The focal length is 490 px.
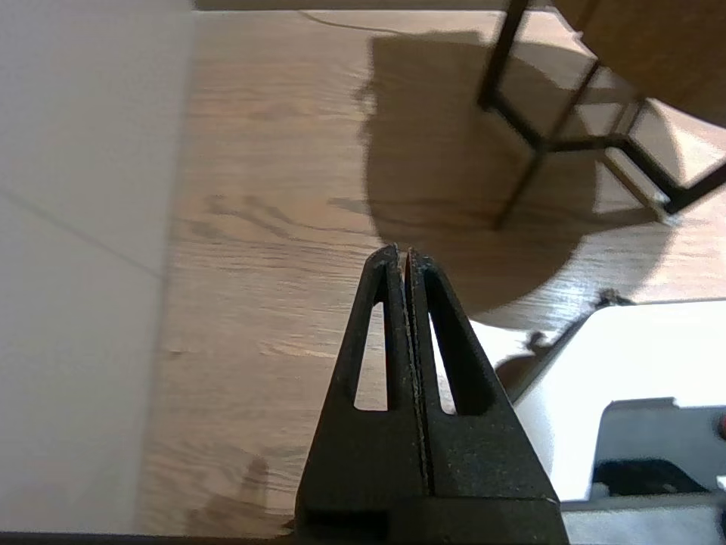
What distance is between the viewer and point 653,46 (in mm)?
326

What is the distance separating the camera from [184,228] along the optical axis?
2.804ft

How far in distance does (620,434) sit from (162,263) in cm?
71.0

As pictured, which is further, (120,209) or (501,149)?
(501,149)

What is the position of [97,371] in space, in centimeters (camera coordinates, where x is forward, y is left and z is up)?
(63.3, 34.7, -12.9)

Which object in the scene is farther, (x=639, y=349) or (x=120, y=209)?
(x=120, y=209)

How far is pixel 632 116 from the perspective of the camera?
812 mm

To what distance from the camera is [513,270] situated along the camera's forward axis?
0.803 meters

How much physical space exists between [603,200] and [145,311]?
776mm

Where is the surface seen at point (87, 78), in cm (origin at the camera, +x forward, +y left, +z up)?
(60.6, 34.2, 24.0)

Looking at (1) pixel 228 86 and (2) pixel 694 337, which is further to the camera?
(1) pixel 228 86

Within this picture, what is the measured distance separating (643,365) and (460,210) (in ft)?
1.394

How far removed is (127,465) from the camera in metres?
0.715

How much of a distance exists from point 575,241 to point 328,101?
50.2 cm

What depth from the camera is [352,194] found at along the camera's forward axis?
85.8 centimetres

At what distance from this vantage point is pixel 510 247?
815 millimetres

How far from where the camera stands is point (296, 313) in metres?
0.806

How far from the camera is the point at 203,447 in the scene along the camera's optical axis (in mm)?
759

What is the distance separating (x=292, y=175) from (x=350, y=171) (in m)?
0.104

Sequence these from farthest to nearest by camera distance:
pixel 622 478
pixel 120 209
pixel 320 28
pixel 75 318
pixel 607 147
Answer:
pixel 320 28
pixel 607 147
pixel 120 209
pixel 75 318
pixel 622 478

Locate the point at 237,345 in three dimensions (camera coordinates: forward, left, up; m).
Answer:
(0.796, 0.206, -0.119)

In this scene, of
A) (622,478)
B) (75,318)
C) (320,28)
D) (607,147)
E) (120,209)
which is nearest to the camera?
(622,478)

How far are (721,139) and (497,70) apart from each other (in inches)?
17.48
